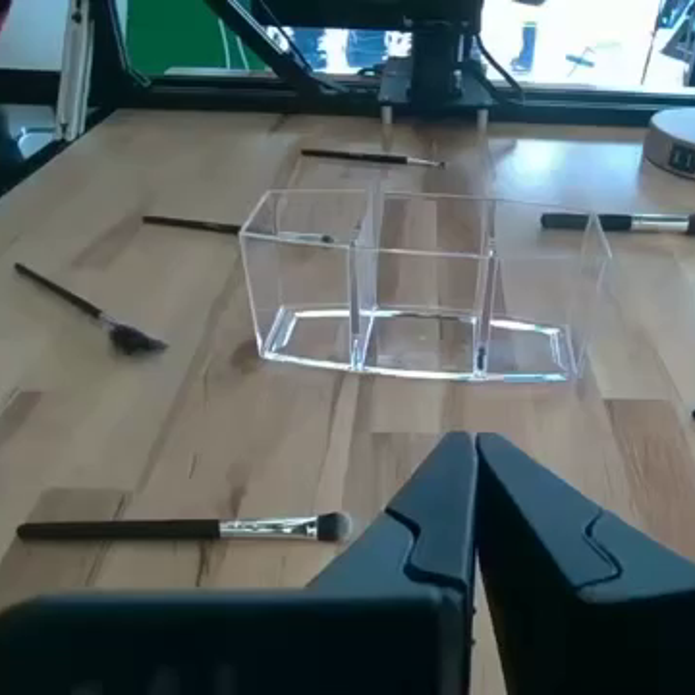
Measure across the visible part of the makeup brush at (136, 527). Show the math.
True size ≈ 13.9 cm
Opposite edges: (20, 527), (352, 527)
Apparent size = 352 − 20 = 332 px
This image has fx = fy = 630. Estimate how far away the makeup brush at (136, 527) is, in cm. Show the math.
Depth = focal length × true size ÷ apparent size = 630 × 13.9 ÷ 332 = 26.4 cm
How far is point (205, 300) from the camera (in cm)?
39.9
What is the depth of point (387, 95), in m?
0.69
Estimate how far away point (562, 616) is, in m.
0.06
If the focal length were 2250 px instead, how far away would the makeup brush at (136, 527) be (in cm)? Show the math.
Depth = focal length × true size ÷ apparent size = 2250 × 13.9 ÷ 332 = 94.2 cm
